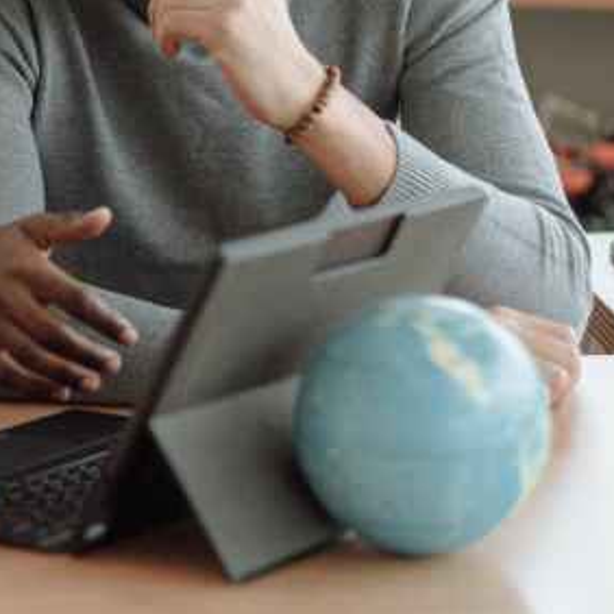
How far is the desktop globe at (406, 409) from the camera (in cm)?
122.5
